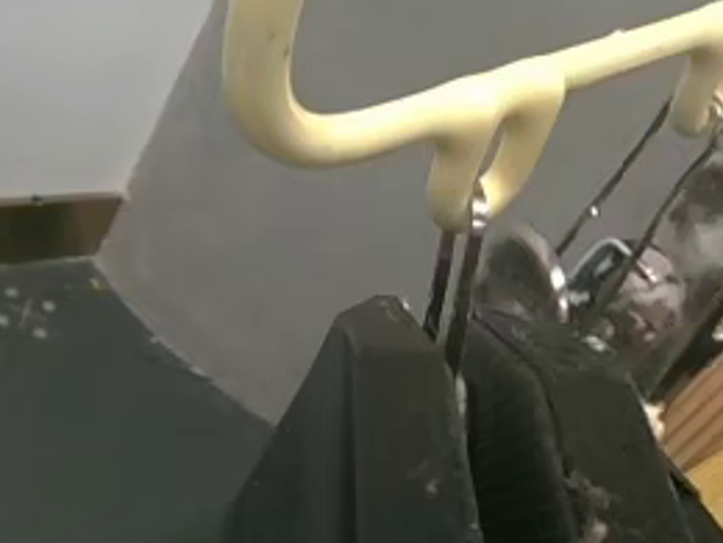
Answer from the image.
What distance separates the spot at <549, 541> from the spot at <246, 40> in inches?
1.6 inches.
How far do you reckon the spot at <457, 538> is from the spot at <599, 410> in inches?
0.7 inches.
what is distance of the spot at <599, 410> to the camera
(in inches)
3.1 inches.
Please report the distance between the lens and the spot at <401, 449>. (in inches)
2.8 inches.
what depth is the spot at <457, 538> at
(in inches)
2.6 inches.
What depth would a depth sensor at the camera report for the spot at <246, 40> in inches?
3.2 inches.
